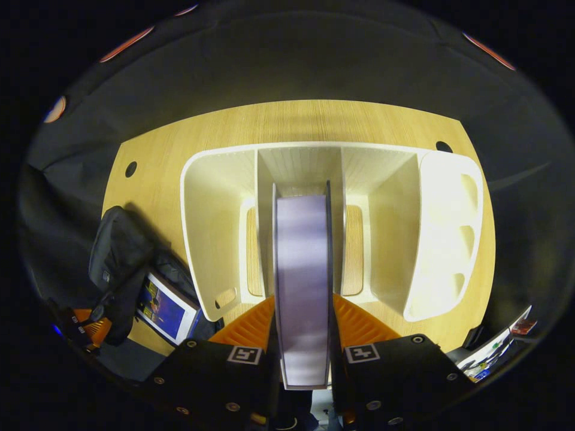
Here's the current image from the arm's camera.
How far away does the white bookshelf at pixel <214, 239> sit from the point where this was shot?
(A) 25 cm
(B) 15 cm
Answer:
(A) 25 cm
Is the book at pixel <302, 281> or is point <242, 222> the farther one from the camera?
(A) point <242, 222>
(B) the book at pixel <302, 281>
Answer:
(A) point <242, 222>
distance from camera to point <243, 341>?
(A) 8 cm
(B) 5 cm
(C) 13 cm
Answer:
(A) 8 cm
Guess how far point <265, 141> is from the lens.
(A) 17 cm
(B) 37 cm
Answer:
(B) 37 cm
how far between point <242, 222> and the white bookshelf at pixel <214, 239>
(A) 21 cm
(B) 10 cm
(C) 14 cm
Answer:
(B) 10 cm
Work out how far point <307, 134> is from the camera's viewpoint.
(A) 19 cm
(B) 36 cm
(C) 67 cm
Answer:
(B) 36 cm
